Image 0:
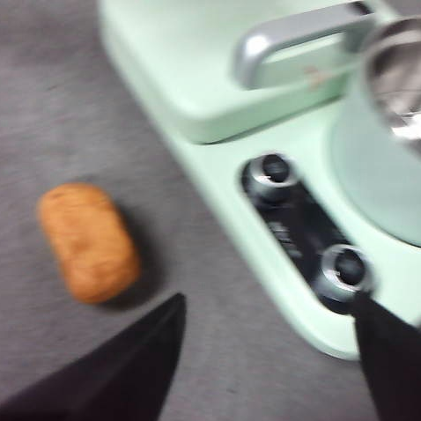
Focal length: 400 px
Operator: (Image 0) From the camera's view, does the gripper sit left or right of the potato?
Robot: Right.
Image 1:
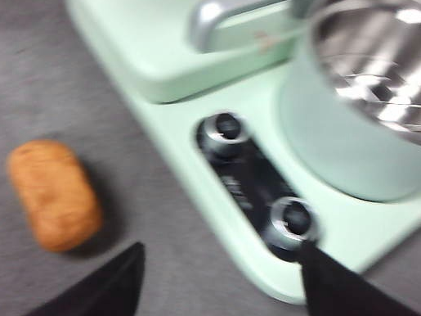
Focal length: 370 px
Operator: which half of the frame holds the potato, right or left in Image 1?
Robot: Left.
